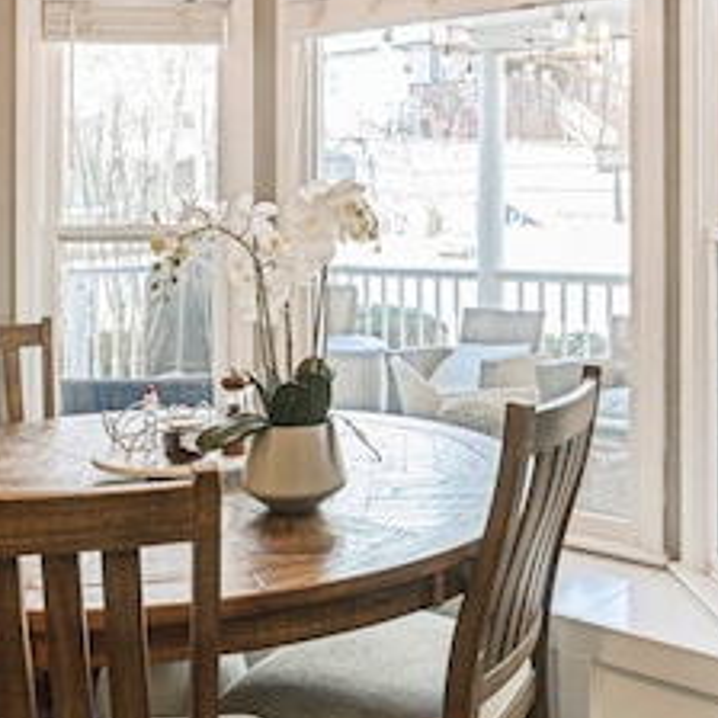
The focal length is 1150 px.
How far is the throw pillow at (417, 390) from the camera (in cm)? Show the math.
Edges: (388, 358), (445, 406)
True size: about 22.5 cm
Size in pixels = sqrt((445 - 388)^2 + (406 - 358)^2) = 75 px
Depth = focal length * true size / size in pixels = 1150 * 22.5 / 75 = 345.0 cm
